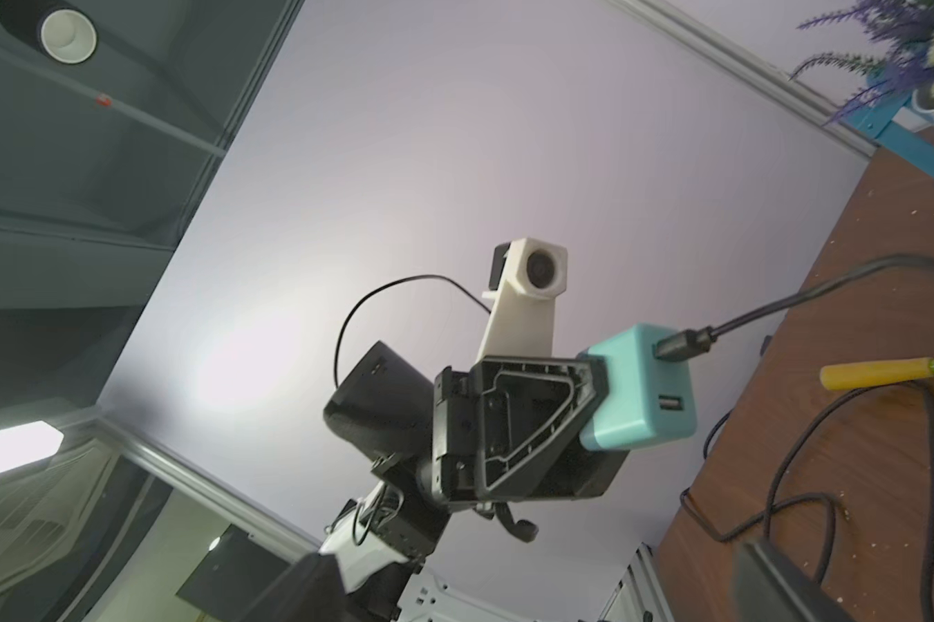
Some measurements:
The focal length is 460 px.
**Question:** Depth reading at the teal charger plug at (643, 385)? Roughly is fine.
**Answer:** approx. 17 centimeters

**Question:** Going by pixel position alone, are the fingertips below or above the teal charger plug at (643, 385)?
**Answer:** below

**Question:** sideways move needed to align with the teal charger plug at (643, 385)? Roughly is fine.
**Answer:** right: 4 centimeters

